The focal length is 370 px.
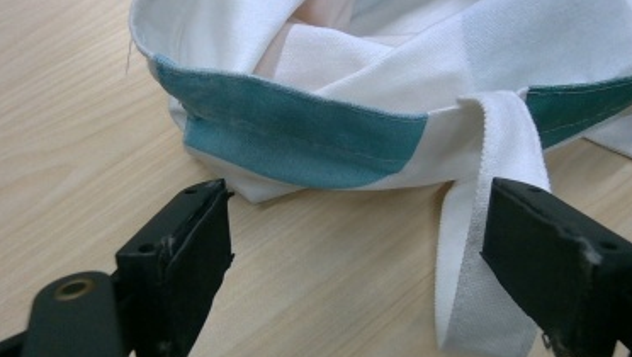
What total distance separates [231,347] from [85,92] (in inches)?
7.03

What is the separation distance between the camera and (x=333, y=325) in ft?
0.53

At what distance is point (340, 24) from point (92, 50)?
0.17 metres

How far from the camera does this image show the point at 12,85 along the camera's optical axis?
236mm

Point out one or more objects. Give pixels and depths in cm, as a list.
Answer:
- strap (471, 279): 8.9 cm

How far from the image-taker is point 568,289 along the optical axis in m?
0.06

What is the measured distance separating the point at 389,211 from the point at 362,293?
0.04 meters

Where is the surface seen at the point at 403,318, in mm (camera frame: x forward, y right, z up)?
(160, 38, -61)

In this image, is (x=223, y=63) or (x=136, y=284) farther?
(x=223, y=63)

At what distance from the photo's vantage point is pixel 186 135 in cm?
15.7

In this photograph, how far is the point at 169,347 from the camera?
0.07 m

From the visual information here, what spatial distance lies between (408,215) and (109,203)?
15.4cm

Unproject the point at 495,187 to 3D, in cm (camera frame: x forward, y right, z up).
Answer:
(8.2, 4.1, -0.2)

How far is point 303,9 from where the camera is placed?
0.17 metres

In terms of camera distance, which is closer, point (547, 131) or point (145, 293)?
point (145, 293)

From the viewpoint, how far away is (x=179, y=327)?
0.238 feet

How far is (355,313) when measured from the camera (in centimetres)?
16.2

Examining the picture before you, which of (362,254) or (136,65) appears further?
(136,65)
